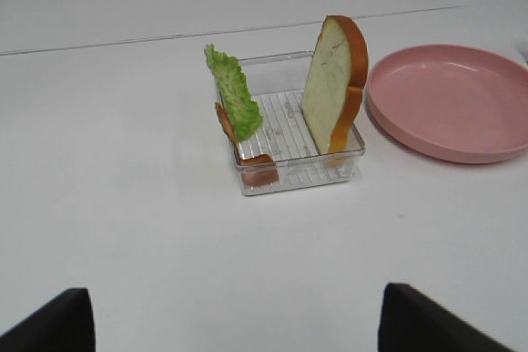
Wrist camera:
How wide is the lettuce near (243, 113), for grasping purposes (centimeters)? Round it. About 3 cm across.
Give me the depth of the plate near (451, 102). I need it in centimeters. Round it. I'd estimate 57 cm.
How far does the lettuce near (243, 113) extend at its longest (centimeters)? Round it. It's about 10 cm long.
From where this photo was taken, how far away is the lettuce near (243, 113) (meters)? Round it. Somewhere near 0.51 m.
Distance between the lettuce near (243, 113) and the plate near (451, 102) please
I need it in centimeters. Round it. That's roughly 27 cm.
